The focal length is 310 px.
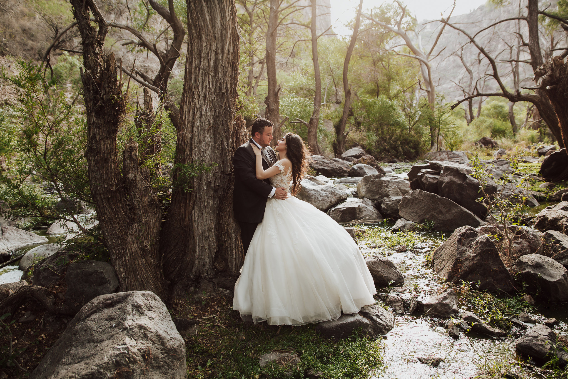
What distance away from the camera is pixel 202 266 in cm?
442

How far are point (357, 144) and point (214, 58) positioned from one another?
73.8 ft

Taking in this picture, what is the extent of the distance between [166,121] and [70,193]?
1666mm

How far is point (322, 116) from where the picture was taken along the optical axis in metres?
27.7

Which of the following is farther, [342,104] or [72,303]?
[342,104]

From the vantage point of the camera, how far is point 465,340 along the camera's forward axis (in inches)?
143

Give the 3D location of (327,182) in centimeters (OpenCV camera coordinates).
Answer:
(189, -30, 1343)

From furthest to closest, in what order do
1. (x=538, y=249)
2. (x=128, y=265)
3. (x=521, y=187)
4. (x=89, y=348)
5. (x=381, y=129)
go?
(x=381, y=129)
(x=521, y=187)
(x=538, y=249)
(x=128, y=265)
(x=89, y=348)

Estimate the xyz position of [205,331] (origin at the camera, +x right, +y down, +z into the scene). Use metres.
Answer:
(-0.95, 1.73, 3.77)

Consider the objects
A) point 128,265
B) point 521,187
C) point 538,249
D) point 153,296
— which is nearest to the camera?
point 153,296

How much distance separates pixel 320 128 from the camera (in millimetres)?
25703

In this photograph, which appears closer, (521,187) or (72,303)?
(72,303)

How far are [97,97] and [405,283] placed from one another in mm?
5110

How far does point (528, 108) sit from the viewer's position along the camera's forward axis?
2528 cm

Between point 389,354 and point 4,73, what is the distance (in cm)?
582

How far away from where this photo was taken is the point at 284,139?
4.50 meters

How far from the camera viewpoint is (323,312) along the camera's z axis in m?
3.63

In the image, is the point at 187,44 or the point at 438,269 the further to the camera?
the point at 438,269

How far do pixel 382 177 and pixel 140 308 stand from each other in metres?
9.38

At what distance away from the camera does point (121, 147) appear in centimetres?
414

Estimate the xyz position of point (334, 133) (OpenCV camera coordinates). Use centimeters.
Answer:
(492, -548, 3030)

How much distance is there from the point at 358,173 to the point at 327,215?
11.9 m

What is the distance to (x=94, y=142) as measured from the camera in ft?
11.9
